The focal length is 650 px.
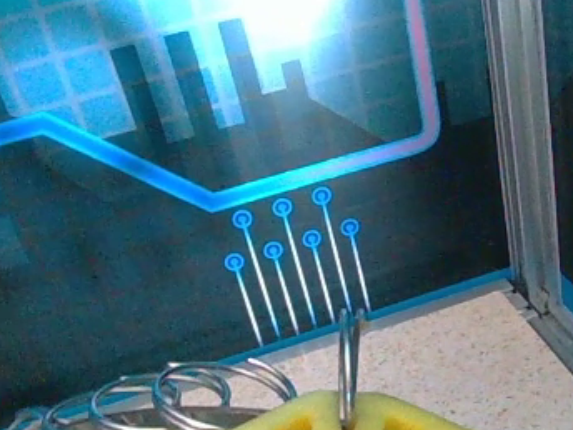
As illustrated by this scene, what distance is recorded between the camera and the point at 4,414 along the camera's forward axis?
2.059 ft

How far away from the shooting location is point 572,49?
0.475 metres

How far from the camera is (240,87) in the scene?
0.535 metres

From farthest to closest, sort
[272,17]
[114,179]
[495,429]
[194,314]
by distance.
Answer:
[194,314], [114,179], [272,17], [495,429]

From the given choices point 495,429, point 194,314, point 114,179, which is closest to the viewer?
point 495,429

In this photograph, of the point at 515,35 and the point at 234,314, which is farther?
the point at 234,314

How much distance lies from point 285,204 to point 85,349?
22.6cm

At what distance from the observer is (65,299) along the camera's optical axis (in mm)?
590

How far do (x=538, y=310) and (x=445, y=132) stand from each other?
0.198m

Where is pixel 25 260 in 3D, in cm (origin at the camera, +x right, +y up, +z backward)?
(-21.8, -3.8, -57.0)

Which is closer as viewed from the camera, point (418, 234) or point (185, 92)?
point (185, 92)

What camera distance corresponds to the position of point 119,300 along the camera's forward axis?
1.966ft

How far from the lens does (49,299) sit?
58.8cm

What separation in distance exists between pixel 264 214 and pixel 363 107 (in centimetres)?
12.9

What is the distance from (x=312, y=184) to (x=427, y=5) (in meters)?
0.181

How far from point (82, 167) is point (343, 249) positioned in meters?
0.240

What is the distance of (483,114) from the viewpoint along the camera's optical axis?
574mm

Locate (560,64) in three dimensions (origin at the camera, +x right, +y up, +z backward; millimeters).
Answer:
(218, 120, -498)

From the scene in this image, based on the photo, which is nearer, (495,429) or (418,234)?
(495,429)

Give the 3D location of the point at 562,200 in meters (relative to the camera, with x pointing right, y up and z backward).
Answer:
(0.248, 0.013, -0.568)

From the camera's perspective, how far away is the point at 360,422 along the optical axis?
8.1cm

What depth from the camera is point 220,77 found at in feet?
1.735

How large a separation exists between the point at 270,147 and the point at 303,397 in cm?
47.7
